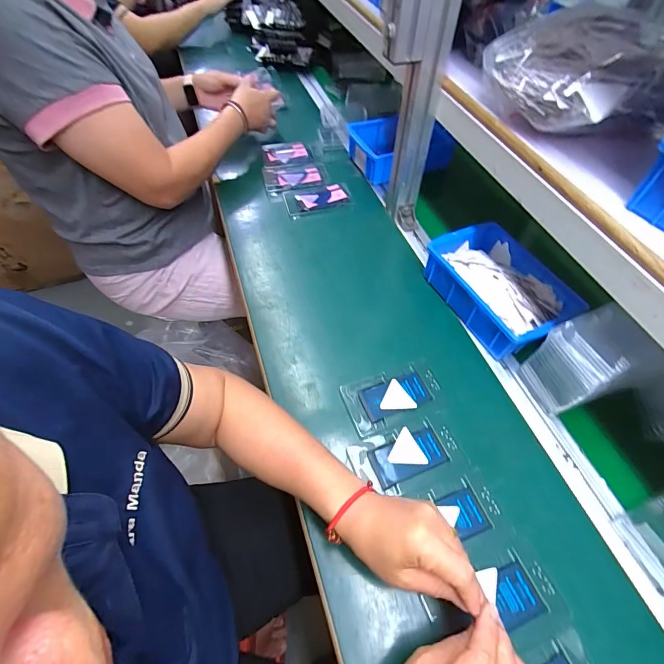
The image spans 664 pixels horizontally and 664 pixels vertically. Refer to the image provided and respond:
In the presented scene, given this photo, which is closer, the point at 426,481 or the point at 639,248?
the point at 639,248

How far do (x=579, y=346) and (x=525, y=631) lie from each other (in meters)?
0.28

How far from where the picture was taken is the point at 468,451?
44.1 centimetres

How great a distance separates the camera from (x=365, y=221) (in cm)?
69.4

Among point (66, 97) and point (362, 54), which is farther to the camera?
point (362, 54)

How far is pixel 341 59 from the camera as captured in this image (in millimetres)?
986

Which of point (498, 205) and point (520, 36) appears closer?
point (520, 36)

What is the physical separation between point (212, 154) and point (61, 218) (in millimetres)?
299

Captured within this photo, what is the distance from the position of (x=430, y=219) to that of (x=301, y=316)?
1.523ft

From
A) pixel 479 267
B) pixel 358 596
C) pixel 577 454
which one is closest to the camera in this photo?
pixel 358 596

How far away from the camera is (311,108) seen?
0.94 metres

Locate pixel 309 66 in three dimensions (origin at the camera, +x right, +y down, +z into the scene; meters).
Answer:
(-0.062, -0.741, 1.037)

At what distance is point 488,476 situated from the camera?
16.71 inches

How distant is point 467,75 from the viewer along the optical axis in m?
0.53

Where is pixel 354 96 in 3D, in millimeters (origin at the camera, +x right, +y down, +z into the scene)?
(56, -595, 939)

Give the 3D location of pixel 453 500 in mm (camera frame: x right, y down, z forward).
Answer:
(134, 186, 410)

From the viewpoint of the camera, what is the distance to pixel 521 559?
379mm

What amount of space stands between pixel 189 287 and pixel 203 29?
92.2 centimetres

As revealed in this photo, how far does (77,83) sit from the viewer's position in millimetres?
495

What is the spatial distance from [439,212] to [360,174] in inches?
8.03

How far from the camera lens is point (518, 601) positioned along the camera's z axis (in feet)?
1.18

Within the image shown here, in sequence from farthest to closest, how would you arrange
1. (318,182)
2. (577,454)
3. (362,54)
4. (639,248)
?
(362,54)
(318,182)
(577,454)
(639,248)

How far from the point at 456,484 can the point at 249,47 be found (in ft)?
4.31
